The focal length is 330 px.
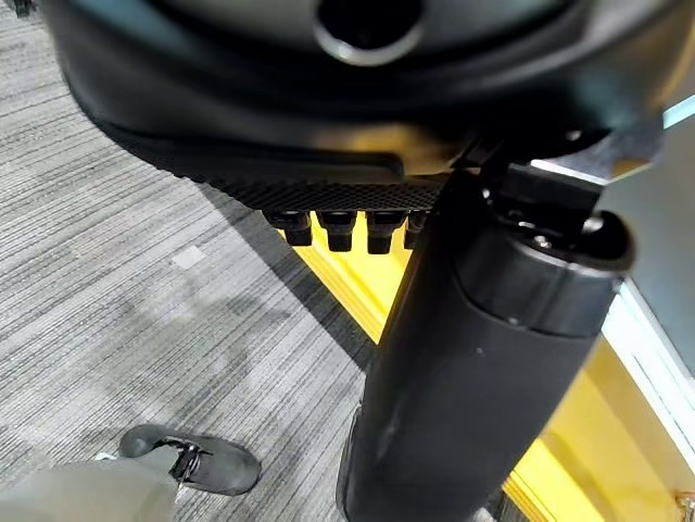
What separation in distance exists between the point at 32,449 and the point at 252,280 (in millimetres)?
360

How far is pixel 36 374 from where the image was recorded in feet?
1.451

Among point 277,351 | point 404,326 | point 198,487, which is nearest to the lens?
point 404,326

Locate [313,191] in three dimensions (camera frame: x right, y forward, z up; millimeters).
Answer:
(-12, 79, 20)

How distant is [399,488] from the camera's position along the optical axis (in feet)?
0.229

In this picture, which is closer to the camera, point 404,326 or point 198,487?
point 404,326

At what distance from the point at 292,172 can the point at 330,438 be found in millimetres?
599

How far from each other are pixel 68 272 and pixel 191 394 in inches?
10.14

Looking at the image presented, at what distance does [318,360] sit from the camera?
1.978ft

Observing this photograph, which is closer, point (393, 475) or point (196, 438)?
point (393, 475)

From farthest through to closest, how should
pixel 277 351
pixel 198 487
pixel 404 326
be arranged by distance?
pixel 277 351 → pixel 198 487 → pixel 404 326

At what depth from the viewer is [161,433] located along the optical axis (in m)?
0.460

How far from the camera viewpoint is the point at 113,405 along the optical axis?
0.464 metres

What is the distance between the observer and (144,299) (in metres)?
0.516

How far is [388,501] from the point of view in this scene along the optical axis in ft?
0.237

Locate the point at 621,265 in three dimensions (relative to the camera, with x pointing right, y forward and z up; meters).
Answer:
(0.040, 0.051, 0.001)

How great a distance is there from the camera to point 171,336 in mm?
514

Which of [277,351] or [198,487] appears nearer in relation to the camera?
[198,487]

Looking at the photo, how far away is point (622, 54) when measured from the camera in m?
0.042

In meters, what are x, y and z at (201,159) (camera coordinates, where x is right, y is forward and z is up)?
(-0.029, 0.059, 0.021)

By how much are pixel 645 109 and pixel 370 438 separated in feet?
0.241

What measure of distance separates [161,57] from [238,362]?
55.5 centimetres

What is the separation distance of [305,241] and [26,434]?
0.516 meters
